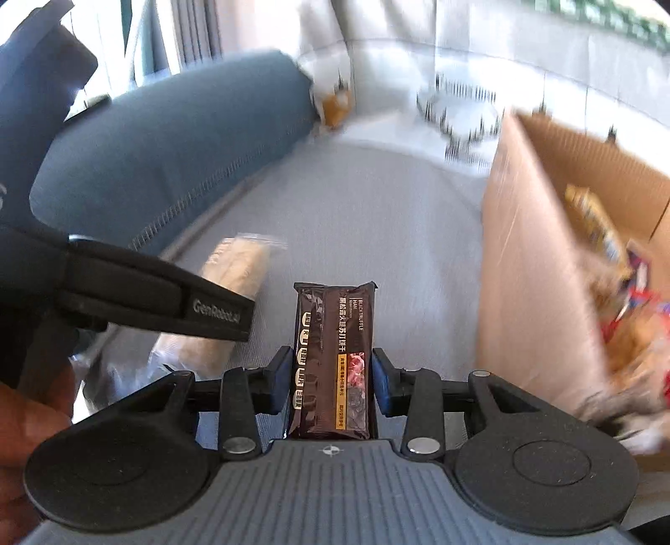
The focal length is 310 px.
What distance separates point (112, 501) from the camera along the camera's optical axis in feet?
0.109

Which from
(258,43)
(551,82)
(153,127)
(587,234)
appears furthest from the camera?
(258,43)

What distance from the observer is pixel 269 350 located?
22.0cm

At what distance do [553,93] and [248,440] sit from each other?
682 millimetres

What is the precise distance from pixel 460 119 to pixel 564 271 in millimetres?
523

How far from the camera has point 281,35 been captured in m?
0.456

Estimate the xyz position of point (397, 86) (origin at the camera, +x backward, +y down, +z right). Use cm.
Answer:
(-50.2, -36.9, 12.4)

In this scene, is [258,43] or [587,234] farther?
[258,43]

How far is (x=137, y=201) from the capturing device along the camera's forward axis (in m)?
0.233

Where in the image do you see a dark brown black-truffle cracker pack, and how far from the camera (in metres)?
(335, 348), 0.123 metres

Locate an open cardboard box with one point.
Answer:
(540, 268)

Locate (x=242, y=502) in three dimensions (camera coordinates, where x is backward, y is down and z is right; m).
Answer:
(-0.041, 0.037, -0.015)

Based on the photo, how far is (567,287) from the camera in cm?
10.3

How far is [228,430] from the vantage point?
62 mm

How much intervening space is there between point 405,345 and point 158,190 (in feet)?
0.840

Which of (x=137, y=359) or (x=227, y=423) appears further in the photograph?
(x=137, y=359)

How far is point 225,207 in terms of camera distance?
35.7 cm

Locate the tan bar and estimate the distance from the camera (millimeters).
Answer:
(235, 268), 175 millimeters

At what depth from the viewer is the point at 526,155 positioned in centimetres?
17.7

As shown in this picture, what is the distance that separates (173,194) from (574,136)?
44.6 cm
